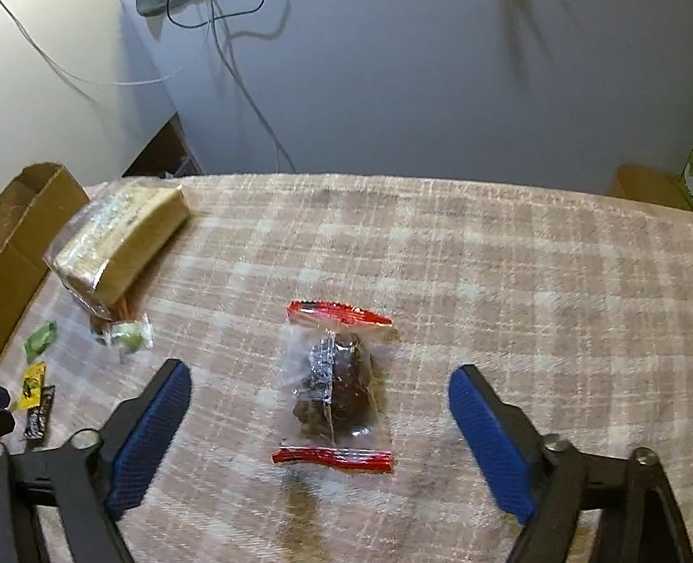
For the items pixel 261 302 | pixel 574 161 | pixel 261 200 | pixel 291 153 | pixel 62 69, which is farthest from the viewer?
pixel 291 153

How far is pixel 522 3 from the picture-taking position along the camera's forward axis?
0.379 metres

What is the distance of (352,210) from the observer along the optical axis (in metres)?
0.245

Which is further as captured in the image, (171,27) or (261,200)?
(171,27)

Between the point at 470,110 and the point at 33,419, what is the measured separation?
72.8 centimetres

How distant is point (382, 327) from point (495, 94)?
1.793 feet

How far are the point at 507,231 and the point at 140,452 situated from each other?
220mm

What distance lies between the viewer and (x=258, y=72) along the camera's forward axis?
598 millimetres

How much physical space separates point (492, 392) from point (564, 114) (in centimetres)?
63.9

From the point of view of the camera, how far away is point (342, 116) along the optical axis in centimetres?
65.2

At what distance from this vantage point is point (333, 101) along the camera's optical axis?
626 millimetres

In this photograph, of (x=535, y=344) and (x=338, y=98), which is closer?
(x=535, y=344)

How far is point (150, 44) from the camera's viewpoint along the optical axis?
1.835 ft

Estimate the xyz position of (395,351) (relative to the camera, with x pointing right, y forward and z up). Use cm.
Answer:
(2.6, 18.5, -3.6)

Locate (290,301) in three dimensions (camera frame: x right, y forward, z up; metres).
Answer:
(-0.033, 0.214, -0.012)

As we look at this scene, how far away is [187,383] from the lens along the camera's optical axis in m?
0.103

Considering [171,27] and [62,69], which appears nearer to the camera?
[62,69]

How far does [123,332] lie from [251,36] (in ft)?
1.905

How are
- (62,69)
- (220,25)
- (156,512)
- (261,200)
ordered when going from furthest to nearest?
(220,25) → (62,69) → (261,200) → (156,512)

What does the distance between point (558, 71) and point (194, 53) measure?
2.235ft

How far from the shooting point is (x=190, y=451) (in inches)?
6.67

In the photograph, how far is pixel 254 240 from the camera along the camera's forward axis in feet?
0.810

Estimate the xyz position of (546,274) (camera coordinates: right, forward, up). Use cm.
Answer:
(11.9, 19.1, 0.3)
